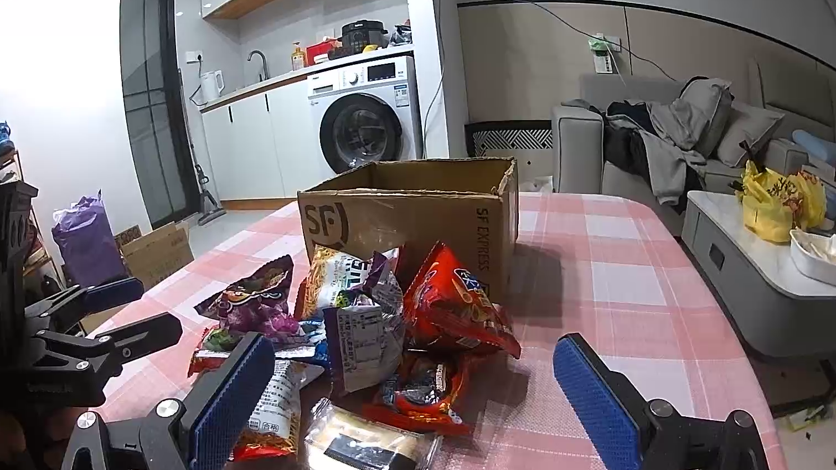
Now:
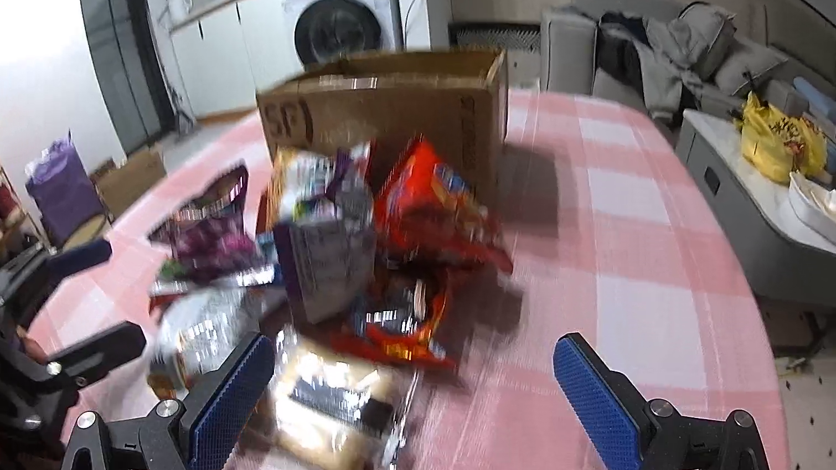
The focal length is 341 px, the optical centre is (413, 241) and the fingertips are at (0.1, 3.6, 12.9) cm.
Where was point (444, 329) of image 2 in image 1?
[461, 402]
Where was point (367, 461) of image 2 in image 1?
out of view
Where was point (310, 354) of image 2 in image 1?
[345, 421]
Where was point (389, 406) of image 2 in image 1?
[413, 462]
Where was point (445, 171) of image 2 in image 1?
[463, 273]
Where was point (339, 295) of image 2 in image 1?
[373, 372]
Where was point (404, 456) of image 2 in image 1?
out of view
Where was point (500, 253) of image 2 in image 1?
[510, 340]
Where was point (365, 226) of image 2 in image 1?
[396, 315]
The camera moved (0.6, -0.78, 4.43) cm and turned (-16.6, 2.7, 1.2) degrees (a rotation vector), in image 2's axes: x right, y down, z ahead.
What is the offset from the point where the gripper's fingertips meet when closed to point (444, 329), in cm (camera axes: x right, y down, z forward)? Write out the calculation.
Match in image 1: (461, 402)
Lens distortion: too large to triangulate
Depth by eye ~ 22.4 cm
Right of the camera ~ 2.1 cm
Down from the camera ~ 6.0 cm
From the fingertips = (right, down, depth) - fingertips = (2.1, 6.0, 22.4) - (0.1, 3.6, 12.9) = (2.0, 2.4, 9.5) cm
Would the fingertips close on that exact spot? no
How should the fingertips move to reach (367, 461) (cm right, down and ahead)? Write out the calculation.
Match in image 1: out of view, so can't triangulate
Depth by eye ~ 14.9 cm
Right of the camera ~ -2.4 cm
Down from the camera ~ 11.5 cm
From the fingertips = (right, down, depth) - fingertips = (-2.4, 11.5, 14.9) - (0.1, 3.6, 12.9) = (-2.5, 7.9, 2.0) cm
Would the fingertips close on that exact spot? no
